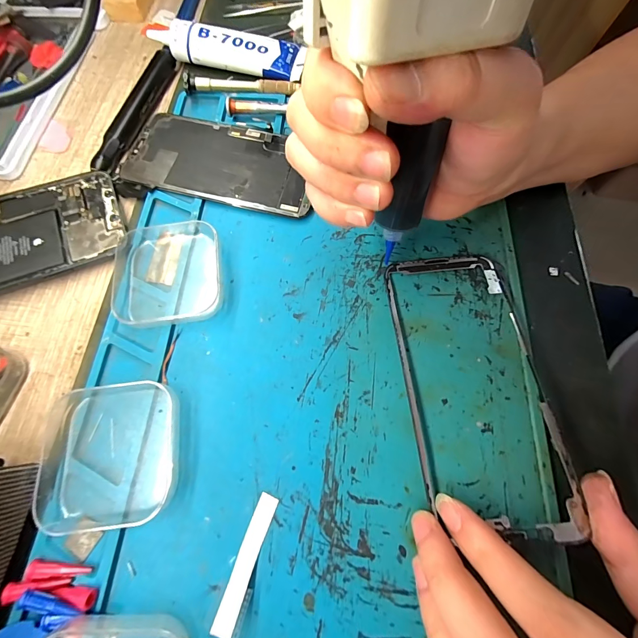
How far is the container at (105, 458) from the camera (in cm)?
16.7
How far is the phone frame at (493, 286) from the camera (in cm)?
17.8
